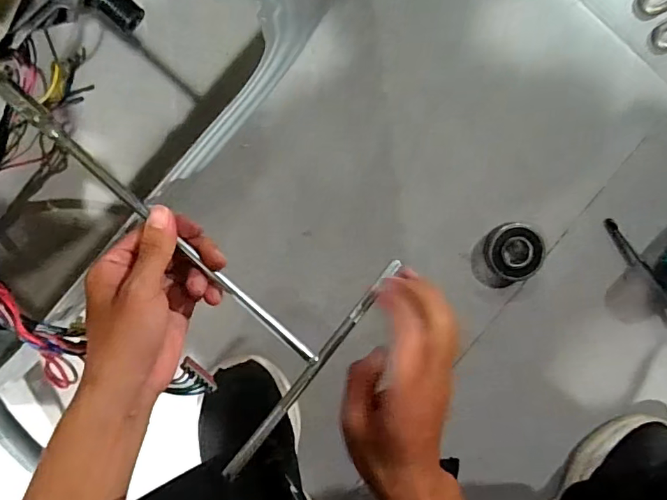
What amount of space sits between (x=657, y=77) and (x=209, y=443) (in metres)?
0.585

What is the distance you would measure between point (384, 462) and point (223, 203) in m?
0.309

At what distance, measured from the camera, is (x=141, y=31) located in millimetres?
473

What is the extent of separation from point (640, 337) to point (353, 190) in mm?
357

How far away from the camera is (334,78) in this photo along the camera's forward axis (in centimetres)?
47.9

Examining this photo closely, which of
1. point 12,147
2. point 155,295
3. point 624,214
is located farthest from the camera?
point 624,214

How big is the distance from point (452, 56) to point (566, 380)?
0.378 metres

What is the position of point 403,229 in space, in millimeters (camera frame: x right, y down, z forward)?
(75, -23, 515)

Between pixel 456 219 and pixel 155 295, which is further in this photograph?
pixel 456 219

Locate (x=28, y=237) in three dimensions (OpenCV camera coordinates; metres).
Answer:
(-0.303, -0.013, 0.479)

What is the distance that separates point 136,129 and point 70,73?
80 millimetres

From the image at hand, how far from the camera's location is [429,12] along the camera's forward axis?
0.463 meters

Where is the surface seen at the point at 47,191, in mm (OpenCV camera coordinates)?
(-285, -59, 479)

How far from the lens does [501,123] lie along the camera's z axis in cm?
49.0

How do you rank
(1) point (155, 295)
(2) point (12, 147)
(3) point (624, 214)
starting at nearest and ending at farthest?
(1) point (155, 295)
(2) point (12, 147)
(3) point (624, 214)

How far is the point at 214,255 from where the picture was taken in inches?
12.69

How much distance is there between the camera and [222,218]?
50.6 cm

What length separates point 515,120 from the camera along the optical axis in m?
0.489

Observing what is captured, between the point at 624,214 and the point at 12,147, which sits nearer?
the point at 12,147

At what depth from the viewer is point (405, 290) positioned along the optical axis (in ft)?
0.996

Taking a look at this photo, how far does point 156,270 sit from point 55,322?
4.12 inches

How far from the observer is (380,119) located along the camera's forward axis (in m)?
0.493

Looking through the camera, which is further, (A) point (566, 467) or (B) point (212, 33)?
(A) point (566, 467)
